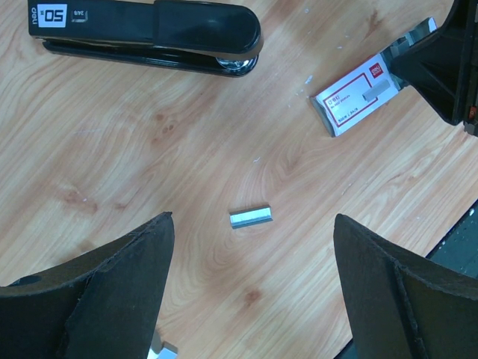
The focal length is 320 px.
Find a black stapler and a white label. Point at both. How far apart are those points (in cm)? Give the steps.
Black stapler: pixel (198, 37), depth ≈ 18.8 cm
White label: pixel (55, 16), depth ≈ 19.4 cm
Offset in the image plane ≈ 8.9 cm
Depth offset = 19.4 - 18.8 = 0.6 cm
Distance = √(offset in the image plane² + depth offset²) = √(8.9² + 0.6²) = 8.9 cm
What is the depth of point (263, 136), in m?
0.271
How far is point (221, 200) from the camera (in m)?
0.275
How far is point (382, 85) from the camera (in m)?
0.271
